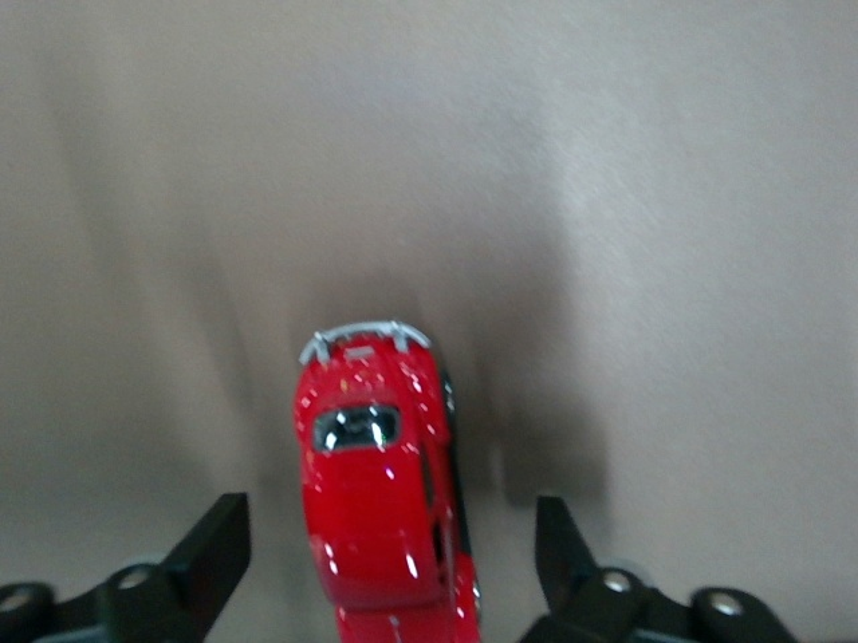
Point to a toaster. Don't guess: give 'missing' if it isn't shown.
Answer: missing
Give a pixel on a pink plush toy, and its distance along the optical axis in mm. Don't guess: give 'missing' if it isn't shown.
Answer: missing
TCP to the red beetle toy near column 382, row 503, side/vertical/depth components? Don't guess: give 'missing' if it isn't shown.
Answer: left 2 mm, up 19 mm, back 33 mm
